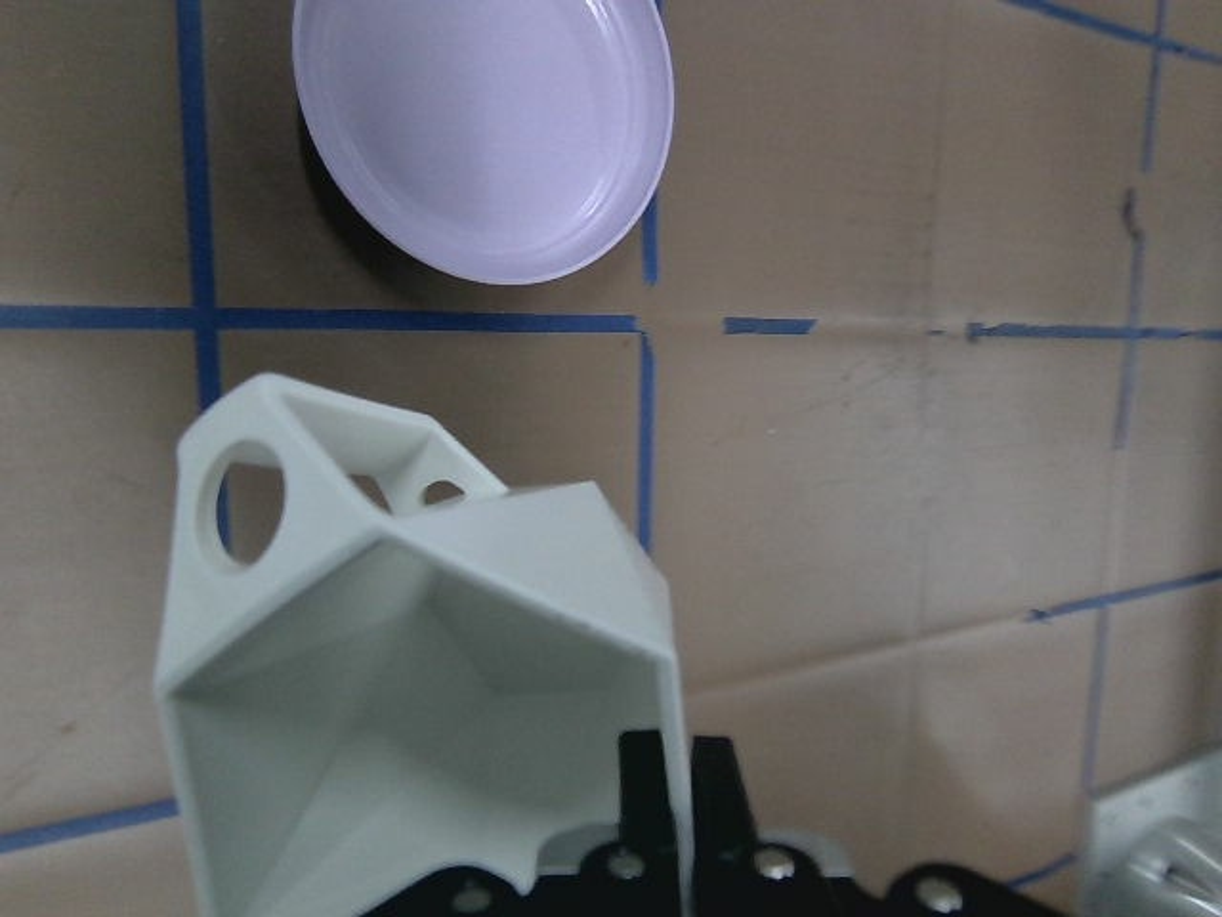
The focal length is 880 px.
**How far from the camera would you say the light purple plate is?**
46.1 cm.

